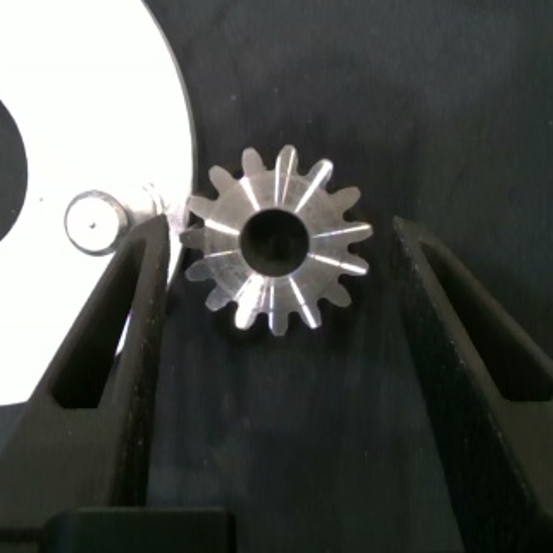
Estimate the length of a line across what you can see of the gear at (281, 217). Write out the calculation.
Actual span ≈ 3.6 cm
Opposite edges: (263, 313), (294, 150)
Apparent span = sqrt((294 - 263)^2 + (313 - 150)^2) = 166 px
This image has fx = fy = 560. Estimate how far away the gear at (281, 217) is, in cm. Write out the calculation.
Distance = focal length * actual span / apparent span = 560 * 3.6 / 166 = 12.1 cm
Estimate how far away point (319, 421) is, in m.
0.15
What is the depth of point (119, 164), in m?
0.14
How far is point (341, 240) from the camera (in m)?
0.12
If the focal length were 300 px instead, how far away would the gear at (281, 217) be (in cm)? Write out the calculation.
Distance = focal length * actual span / apparent span = 300 * 3.6 / 166 = 6.5 cm
